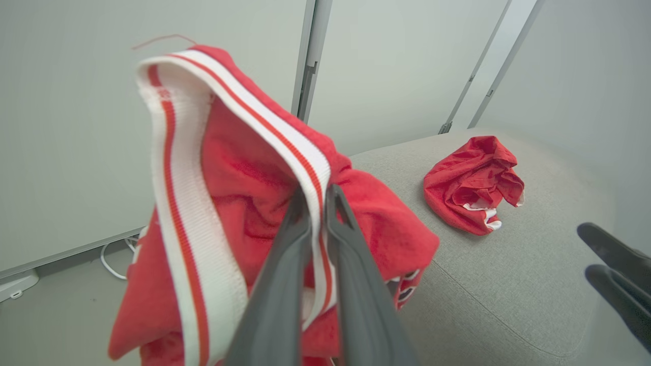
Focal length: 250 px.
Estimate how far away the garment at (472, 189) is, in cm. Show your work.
Actual size: about 16.2 cm
Edges: (443, 220), (510, 152)
Apparent size = sqrt((510 - 443)^2 + (220 - 152)^2) = 95 px
Depth = focal length * actual size / apparent size = 250 * 16.2 / 95 = 42.6 cm
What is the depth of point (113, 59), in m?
0.42
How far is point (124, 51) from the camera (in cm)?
42.9
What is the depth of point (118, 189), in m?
0.55
